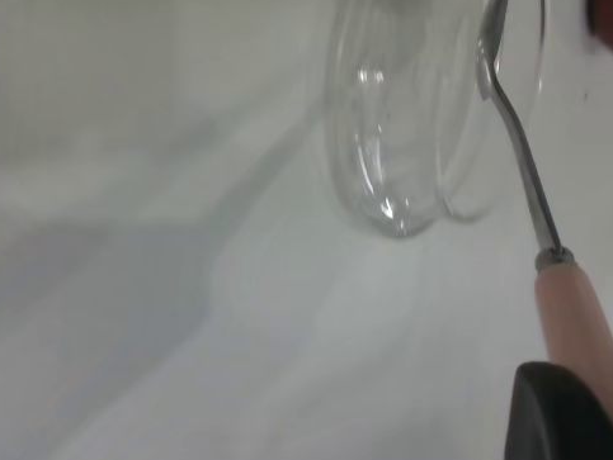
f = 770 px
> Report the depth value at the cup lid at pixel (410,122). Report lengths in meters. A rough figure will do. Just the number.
0.23
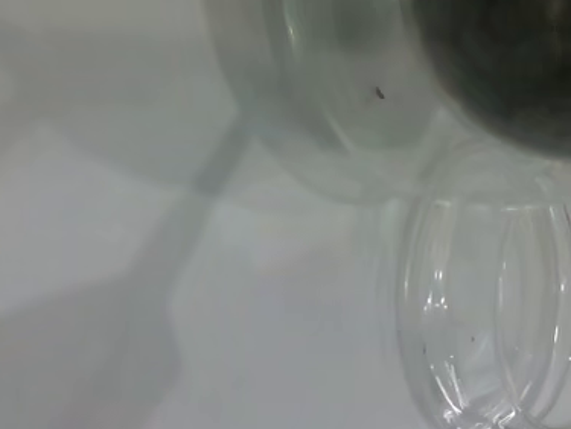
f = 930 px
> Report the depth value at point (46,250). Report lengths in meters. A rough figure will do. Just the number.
0.16
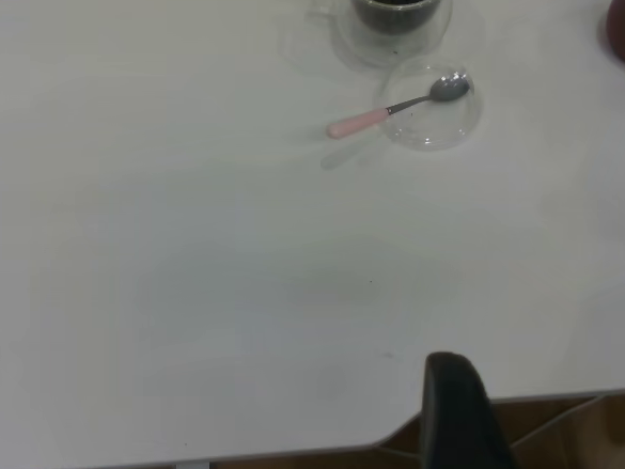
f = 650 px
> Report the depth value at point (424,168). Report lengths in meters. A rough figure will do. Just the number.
0.54
